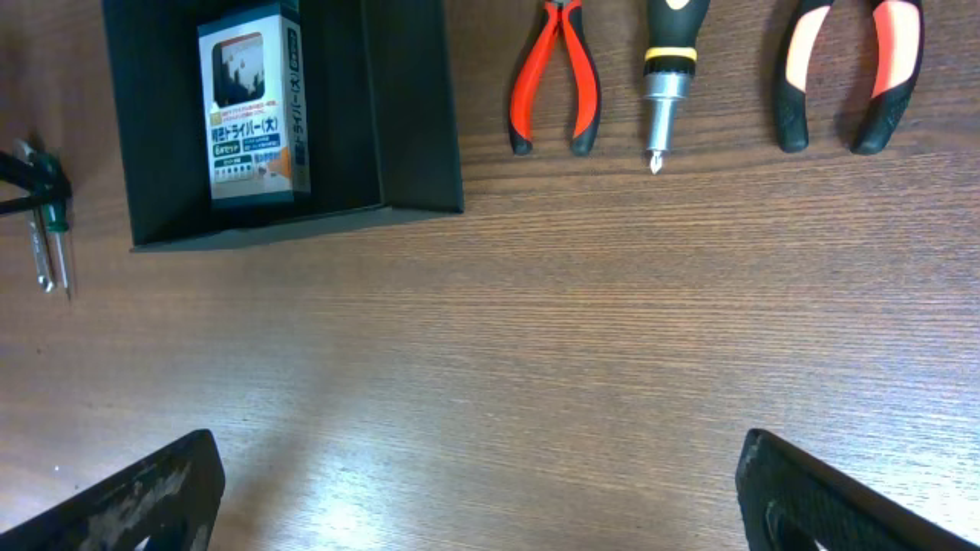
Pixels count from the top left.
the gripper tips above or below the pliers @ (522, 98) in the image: below
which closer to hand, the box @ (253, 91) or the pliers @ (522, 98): the pliers
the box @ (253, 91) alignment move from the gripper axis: left: 16.1 cm, then up: 4.5 cm
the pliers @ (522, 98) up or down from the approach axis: up
